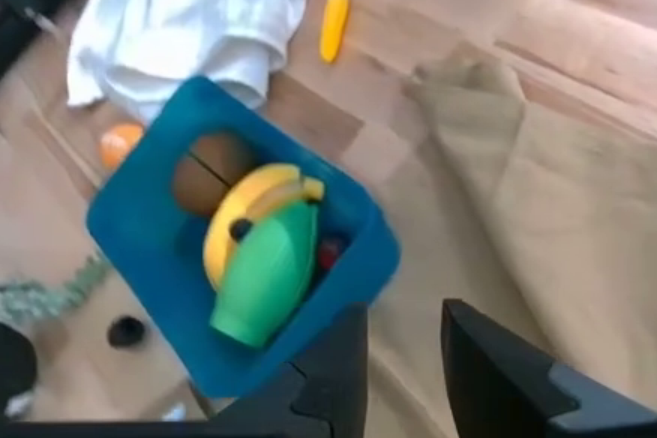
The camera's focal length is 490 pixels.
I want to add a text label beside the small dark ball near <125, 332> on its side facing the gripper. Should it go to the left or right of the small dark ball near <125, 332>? right
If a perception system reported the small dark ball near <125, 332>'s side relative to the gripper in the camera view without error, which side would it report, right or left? left
